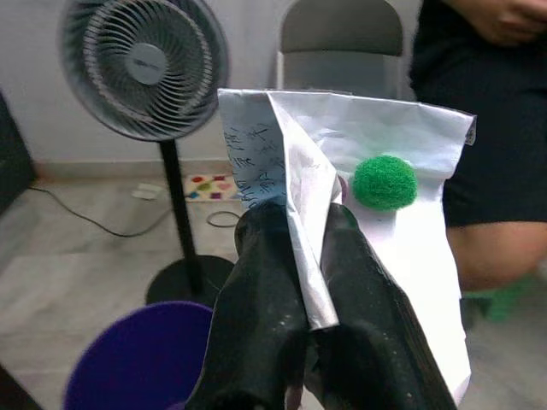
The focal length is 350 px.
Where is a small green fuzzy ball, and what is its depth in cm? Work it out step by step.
Position in the image: (385, 182)
Edges: (349, 183), (416, 183)
Apparent span = 416 - 349 = 67 px
Real span ≈ 2.0 cm
Depth = focal length · real span / apparent span = 350 · 2.0 / 67 = 10.4 cm
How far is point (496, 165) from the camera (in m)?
0.509
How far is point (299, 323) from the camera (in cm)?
5.6
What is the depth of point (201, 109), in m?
0.602
